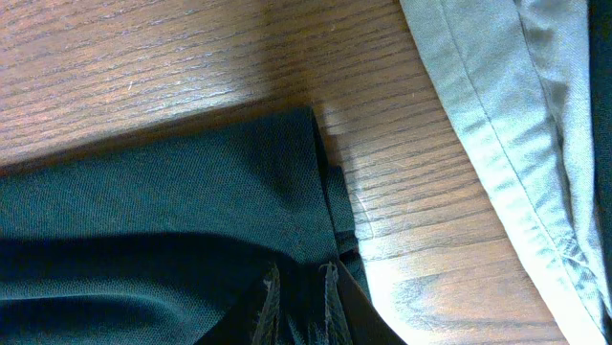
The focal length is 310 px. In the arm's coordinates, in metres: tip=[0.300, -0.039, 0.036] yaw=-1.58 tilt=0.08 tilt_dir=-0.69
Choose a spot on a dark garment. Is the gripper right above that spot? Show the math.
Dark garment: at (179, 242)
Going straight down, the gripper lands at: (299, 224)
Offset right in the image ≈ -0.053 m
Offset up in the image ≈ -0.012 m
Image right, in the arm's axes = (cos(yaw), sin(yaw)) = (cos(-1.58), sin(-1.58)) = (-0.009, -1.000)
Image up, in the arm's axes = (-sin(yaw), cos(yaw)) = (1.000, -0.009)
Move = offset right × image right + offset up × image up = -0.053 × (-0.009, -1.000) + (-0.012) × (1.000, -0.009) = (-0.012, 0.053) m
Target = tip + move = (0.300, -0.039) + (-0.012, 0.053) = (0.288, 0.014) m
Length of the move = √((-0.012)² + 0.053²) = 0.054 m
Lined up (within 0.02 m)? 0.054 ≥ 0.02, so no
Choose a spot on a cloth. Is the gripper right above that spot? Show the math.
Cloth: at (504, 48)
Going straight down, the gripper lands at: (299, 224)
Offset right in the image ≈ 0.073 m
Offset up in the image ≈ 0.069 m
Image right, in the arm's axes = (cos(yaw), sin(yaw)) = (cos(-1.58), sin(-1.58)) = (-0.009, -1.000)
Image up, in the arm's axes = (-sin(yaw), cos(yaw)) = (1.000, -0.009)
Move = offset right × image right + offset up × image up = 0.073 × (-0.009, -1.000) + 0.069 × (1.000, -0.009) = (0.068, -0.074) m
Target = tip + move = (0.300, -0.039) + (0.068, -0.074) = (0.368, -0.113) m
Length of the move = √(0.068² + (-0.074)²) = 0.100 m
Lined up (within 0.02 m)? 0.100 ≥ 0.02, so no
